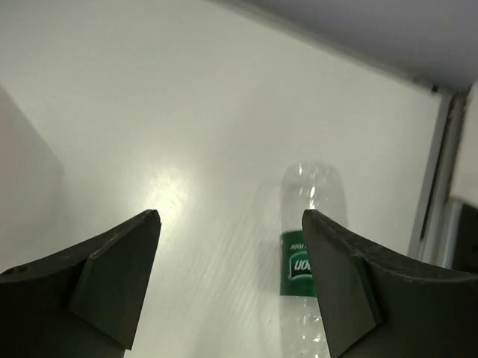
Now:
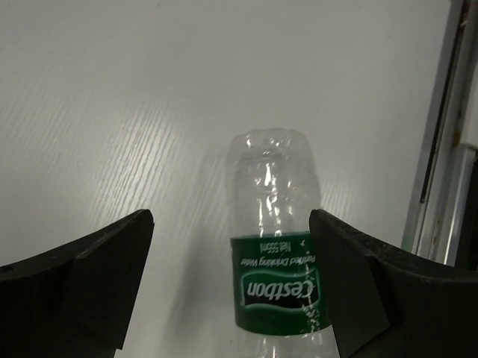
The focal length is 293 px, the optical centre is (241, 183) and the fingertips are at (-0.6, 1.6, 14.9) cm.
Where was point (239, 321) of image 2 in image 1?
[285, 291]
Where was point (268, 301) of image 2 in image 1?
[309, 273]
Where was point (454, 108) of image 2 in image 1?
[446, 173]
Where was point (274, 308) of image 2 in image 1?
[311, 278]
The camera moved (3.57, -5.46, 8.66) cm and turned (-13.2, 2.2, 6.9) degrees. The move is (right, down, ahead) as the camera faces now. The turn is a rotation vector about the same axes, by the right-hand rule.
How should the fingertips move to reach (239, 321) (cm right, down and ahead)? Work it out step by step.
In image 1: (285, 291)
Lens distortion: small
With the camera's turn undone = (285, 291) rotated by (13.2, -2.2, -6.9) degrees = (280, 214)
Shift in y = 214 − 321 = -107 px
Pixels from centre = 214 − 183 = 31 px
Depth = (focal length × move down − pixels from centre × move ahead) ÷ shift = (293 × (-5.46) − 31 × 8.66) ÷ (-107) = (-1599.78 − 268.46) ÷ (-107) = -1868.24 ÷ (-107) = 17.5 cm
Right of the camera = (x − centre x) × depth ÷ focal length = (239 − 241) × 17.5 ÷ 293 = -0.1 cm
Down from the camera = (y − centre y) × depth ÷ focal length = (321 − 183) × 17.5 ÷ 293 = 8.2 cm
Offset = (right, down, depth) − fingertips = (-0.1, 8.2, 17.5) − (-0.6, 1.6, 14.9) = (0.5, 6.6, 2.6) cm
Between the fingers? no
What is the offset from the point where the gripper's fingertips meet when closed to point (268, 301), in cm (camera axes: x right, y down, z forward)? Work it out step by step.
In image 1: (309, 273)
Lens distortion: small
With the camera's turn undone = (309, 273) rotated by (13.2, -2.2, -6.9) degrees = (301, 195)
Shift in y = 195 − 301 = -106 px
Pixels from centre = 195 − 183 = 12 px
Depth = (focal length × move down − pixels from centre × move ahead) ÷ shift = (293 × (-5.46) − 12 × 8.66) ÷ (-106) = (-1599.78 − 103.92) ÷ (-106) = -1703.7 ÷ (-106) = 16.1 cm
Right of the camera = (x − centre x) × depth ÷ focal length = (268 − 241) × 16.1 ÷ 293 = 1.5 cm
Down from the camera = (y − centre y) × depth ÷ focal length = (301 − 183) × 16.1 ÷ 293 = 6.5 cm
Offset = (right, down, depth) − fingertips = (1.5, 6.5, 16.1) − (-0.6, 1.6, 14.9) = (2.1, 4.9, 1.2) cm
Between the fingers? no
